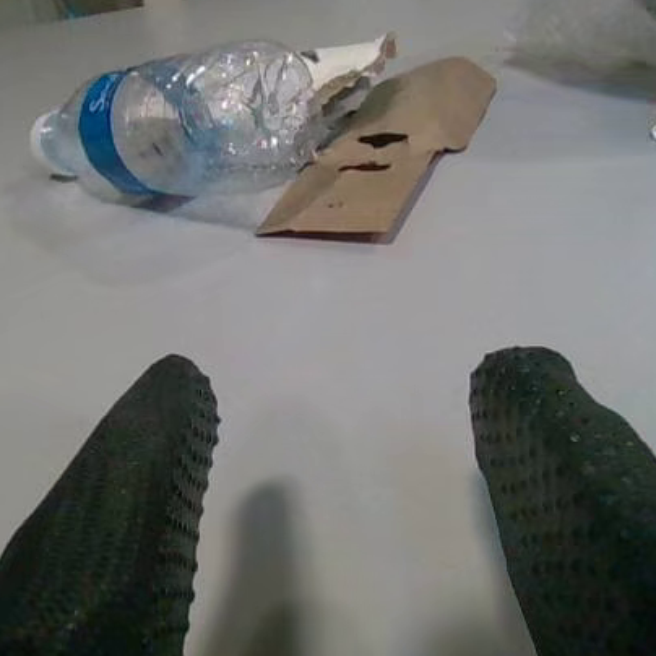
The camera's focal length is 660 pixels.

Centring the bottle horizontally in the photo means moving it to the right.
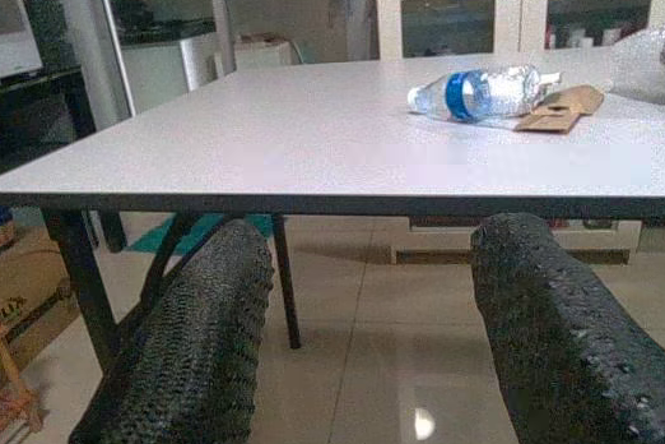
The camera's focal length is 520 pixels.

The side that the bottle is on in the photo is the right.
